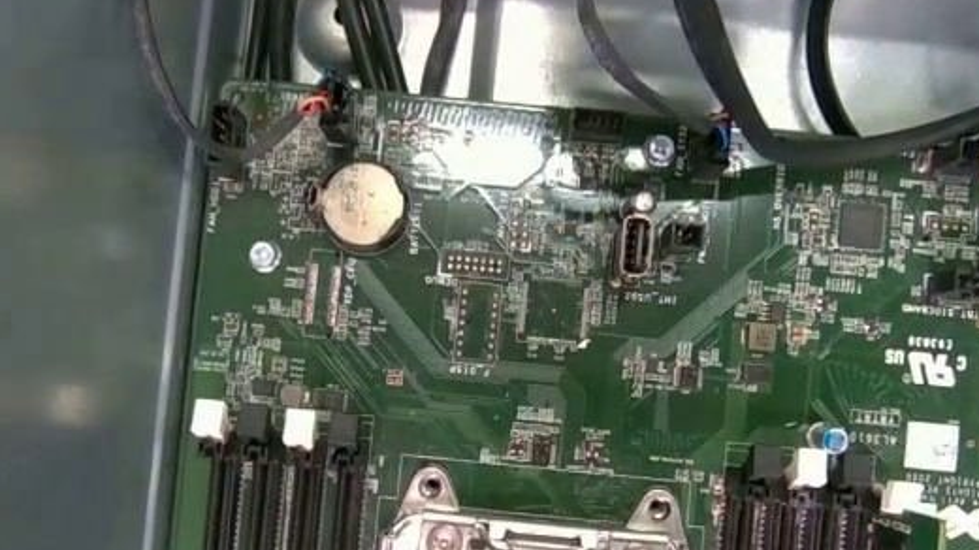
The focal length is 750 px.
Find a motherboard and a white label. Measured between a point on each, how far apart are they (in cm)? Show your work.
Motherboard: pixel (571, 368), depth ≈ 18.6 cm
White label: pixel (930, 449), depth ≈ 18.5 cm
Gap across the image ≈ 9.2 cm
Depth gap = 18.6 - 18.5 = 0.1 cm
Straight-line distance = sqrt(gap across the image^2 + depth gap^2) = sqrt(9.2^2 + 0.1^2) = 9.2 cm
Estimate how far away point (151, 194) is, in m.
0.164
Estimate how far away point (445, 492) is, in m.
0.184
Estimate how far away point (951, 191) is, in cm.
18.7
